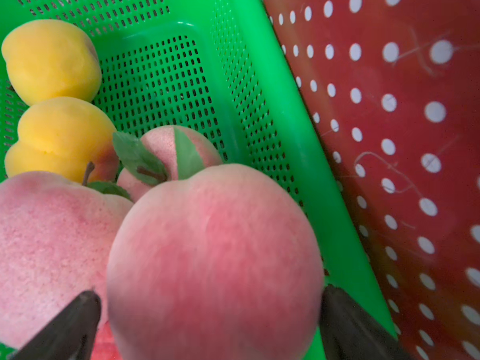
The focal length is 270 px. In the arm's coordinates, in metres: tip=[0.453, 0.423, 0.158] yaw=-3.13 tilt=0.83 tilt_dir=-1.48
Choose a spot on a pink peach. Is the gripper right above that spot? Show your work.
Pink peach: pixel (211, 244)
Where the gripper would land: (212, 302)
Error right in the image ≈ 0.001 m
Error up in the image ≈ 0.018 m
Image right, in the arm's axes = (cos(yaw), sin(yaw)) = (cos(-3.13), sin(-3.13)) = (-1.000, -0.012)
Image up, in the arm's axes = (-sin(yaw), cos(yaw)) = (0.012, -1.000)
Move = error right × image right + error up × image up = 0.001 × (-1.000, -0.012) + 0.018 × (0.012, -1.000) = (-0.001, -0.018) m
New position = tip + move = (0.453, 0.423) + (-0.001, -0.018) = (0.452, 0.405) m
Distance to move = √((-0.001)² + (-0.018)²) = 0.018 m
Lined up (within 0.02 m)? 0.018 < 0.02, so yes
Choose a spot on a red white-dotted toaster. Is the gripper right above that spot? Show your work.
Red white-dotted toaster: pixel (449, 79)
Where the gripper would land: (212, 302)
Error right in the image ≈ 0.072 m
Error up in the image ≈ 0.060 m
Image right, in the arm's axes = (cos(yaw), sin(yaw)) = (cos(-3.13), sin(-3.13)) = (-1.000, -0.012)
Image up, in the arm's axes = (-sin(yaw), cos(yaw)) = (0.012, -1.000)
Move = error right × image right + error up × image up = 0.072 × (-1.000, -0.012) + 0.060 × (0.012, -1.000) = (-0.071, -0.061) m
New position = tip + move = (0.453, 0.423) + (-0.071, -0.061) = (0.382, 0.362) m
Distance to move = √((-0.071)² + (-0.061)²) = 0.094 m
Lined up (within 0.02 m)? 0.094 ≥ 0.02, so no
